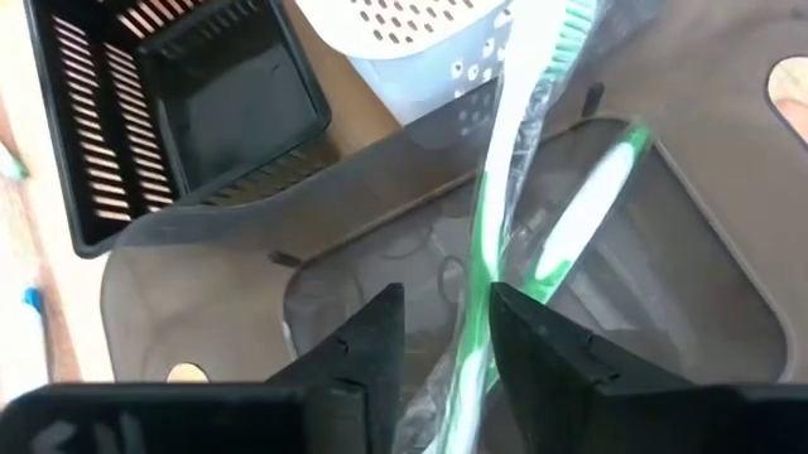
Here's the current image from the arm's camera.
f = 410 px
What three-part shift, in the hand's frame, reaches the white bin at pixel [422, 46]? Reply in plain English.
Move 0.7 centimetres to the left, 6.3 centimetres up and 1.4 centimetres forward.
